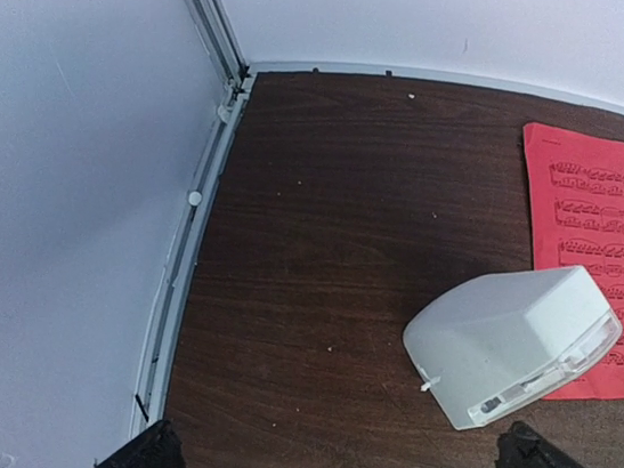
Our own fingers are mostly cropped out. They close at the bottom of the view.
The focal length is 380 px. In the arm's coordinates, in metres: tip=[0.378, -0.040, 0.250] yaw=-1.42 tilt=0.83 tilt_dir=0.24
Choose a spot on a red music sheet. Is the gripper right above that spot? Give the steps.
Red music sheet: pixel (604, 216)
Spot straight below the gripper: (364, 417)
Gap right in the image ≈ 0.270 m
Gap up in the image ≈ 0.186 m
Image right, in the arm's axes = (cos(yaw), sin(yaw)) = (cos(-1.42), sin(-1.42)) = (0.150, -0.989)
Image up, in the arm's axes = (-sin(yaw), cos(yaw)) = (0.989, 0.150)
Move = gap right · image right + gap up · image up = 0.270 · (0.150, -0.989) + 0.186 · (0.989, 0.150) = (0.224, -0.239) m
New position = tip + move = (0.378, -0.040) + (0.224, -0.239) = (0.602, -0.279) m
Length of the move = √(0.224² + (-0.239)²) = 0.328 m
Lined up (within 0.02 m)? 0.328 ≥ 0.02, so no
